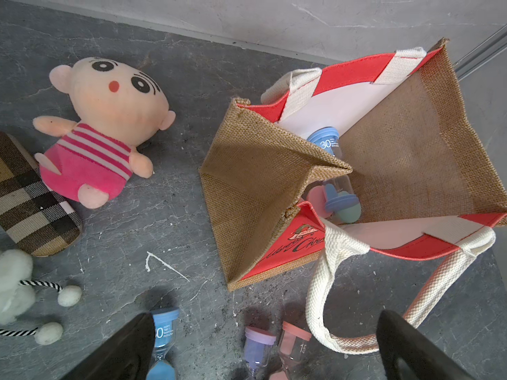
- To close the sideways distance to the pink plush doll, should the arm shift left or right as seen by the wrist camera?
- left
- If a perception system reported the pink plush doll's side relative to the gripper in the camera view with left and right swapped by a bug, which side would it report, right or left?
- right
